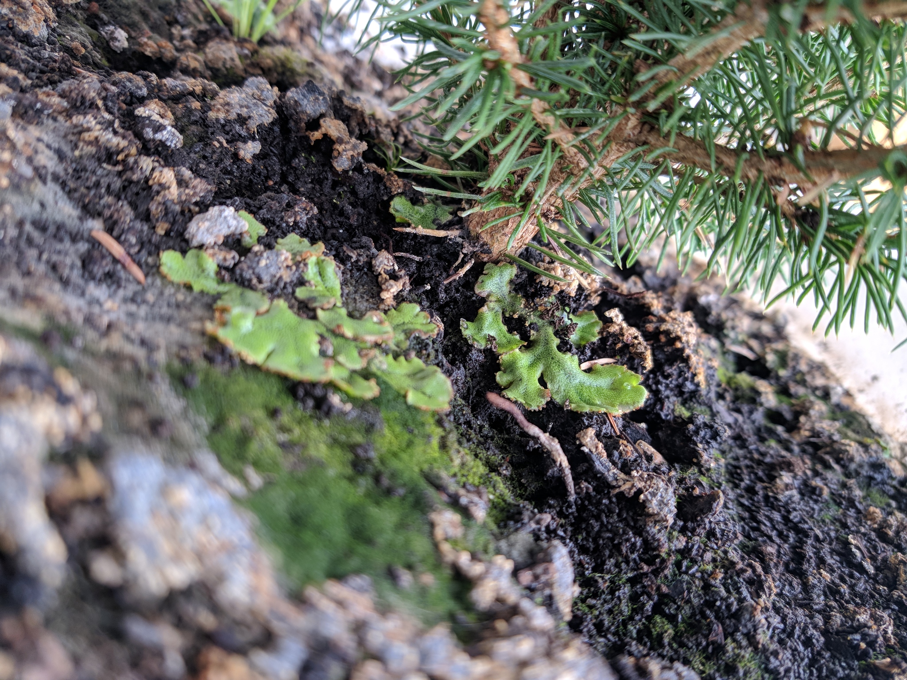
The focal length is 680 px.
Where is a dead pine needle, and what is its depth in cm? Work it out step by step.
Pixel: (539, 436)
Endpoints: (493, 392), (575, 497)
Span in pixels = √((575 − 493)² + (497 − 392)²) = 133 px
Physical span ≈ 1.9 cm
Distance from the camera = focal length × physical span / span in pixels = 680 × 1.9 / 133 = 9.7 cm
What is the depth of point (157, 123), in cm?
10.2
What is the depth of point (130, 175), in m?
0.096
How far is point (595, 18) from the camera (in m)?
0.095
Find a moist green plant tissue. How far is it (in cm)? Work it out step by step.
Pixel: (321, 334)
Endpoints: (160, 267), (451, 389)
Span in pixels = √((451 − 160)² + (389 − 267)²) = 316 px
Physical span ≈ 4.2 cm
Distance from the camera = focal length × physical span / span in pixels = 680 × 4.2 / 316 = 9.0 cm
